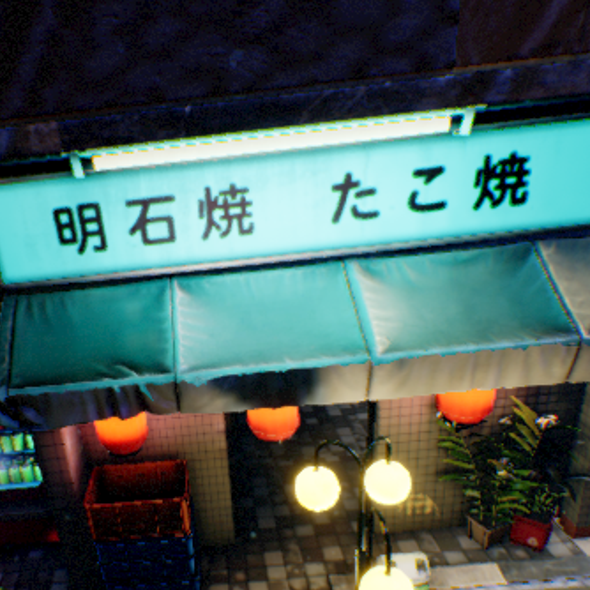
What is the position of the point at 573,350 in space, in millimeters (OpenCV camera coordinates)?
(1742, 401, 4038)

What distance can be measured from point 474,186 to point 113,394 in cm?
287

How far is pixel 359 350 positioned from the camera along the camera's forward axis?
3.89 meters

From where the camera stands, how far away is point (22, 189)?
377 cm

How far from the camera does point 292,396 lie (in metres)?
3.84

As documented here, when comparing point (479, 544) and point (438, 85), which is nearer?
point (438, 85)

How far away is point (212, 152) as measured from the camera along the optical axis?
11.2 feet

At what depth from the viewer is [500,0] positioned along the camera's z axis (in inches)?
120

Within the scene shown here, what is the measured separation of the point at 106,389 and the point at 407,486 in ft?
6.65

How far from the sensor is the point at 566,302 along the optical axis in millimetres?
4220

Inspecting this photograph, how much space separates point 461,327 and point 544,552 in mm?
3220

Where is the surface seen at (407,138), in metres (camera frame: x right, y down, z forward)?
(0.69, -1.00, 4.16)

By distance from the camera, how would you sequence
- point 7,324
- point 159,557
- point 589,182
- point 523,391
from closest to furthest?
point 7,324 → point 589,182 → point 159,557 → point 523,391

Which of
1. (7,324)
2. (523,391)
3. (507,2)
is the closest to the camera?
(507,2)

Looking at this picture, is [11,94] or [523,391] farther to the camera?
[523,391]

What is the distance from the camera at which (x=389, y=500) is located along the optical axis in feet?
11.8

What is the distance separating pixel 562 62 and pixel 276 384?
7.37 feet

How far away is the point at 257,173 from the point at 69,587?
4461 mm

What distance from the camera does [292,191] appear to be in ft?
13.5

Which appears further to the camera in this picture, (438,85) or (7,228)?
(7,228)

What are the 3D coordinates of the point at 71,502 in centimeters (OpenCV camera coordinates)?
(-203, 190, 469)

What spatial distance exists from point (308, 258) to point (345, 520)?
3496 mm

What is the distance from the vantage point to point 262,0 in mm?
2842
